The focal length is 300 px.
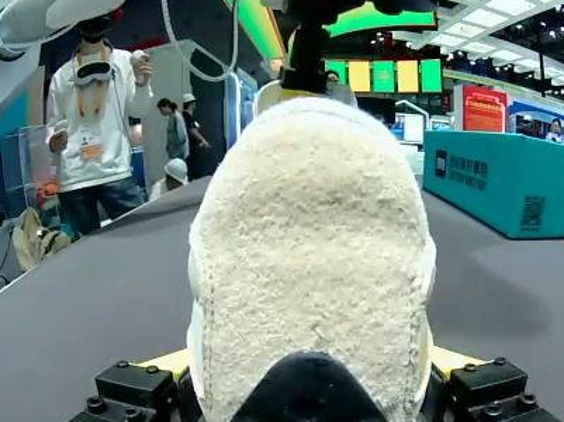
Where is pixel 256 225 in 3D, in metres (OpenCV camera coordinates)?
(-0.005, 0.003, 0.064)

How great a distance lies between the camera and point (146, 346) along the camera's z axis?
0.162m

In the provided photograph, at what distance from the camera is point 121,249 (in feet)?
1.106

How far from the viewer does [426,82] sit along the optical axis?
5.828 meters

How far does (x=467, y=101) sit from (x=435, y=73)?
1.027m

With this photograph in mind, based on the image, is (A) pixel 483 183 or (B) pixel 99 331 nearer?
(B) pixel 99 331

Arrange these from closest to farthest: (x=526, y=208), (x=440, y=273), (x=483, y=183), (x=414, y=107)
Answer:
(x=440, y=273)
(x=526, y=208)
(x=483, y=183)
(x=414, y=107)

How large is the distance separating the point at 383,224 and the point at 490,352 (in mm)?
146

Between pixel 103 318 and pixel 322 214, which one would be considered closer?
pixel 322 214

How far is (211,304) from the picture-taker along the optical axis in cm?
6.1

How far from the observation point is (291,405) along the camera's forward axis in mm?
46

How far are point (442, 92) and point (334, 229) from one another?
23.834 feet

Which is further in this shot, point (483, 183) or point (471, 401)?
point (483, 183)

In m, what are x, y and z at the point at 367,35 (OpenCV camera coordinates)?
(1.958, -4.357, 6.203)

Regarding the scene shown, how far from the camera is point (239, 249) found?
2.51 inches

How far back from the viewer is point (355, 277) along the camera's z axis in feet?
0.196

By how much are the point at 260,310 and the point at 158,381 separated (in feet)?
0.136

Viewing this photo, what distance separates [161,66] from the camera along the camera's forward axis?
441.5cm

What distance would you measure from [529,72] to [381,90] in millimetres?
4426

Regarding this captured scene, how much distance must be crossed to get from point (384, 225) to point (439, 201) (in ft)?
1.727

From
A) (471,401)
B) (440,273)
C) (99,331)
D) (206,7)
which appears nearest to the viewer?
(471,401)

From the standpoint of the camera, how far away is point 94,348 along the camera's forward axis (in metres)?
0.155

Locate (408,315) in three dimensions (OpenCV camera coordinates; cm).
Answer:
(2.8, 2.3, 5.9)
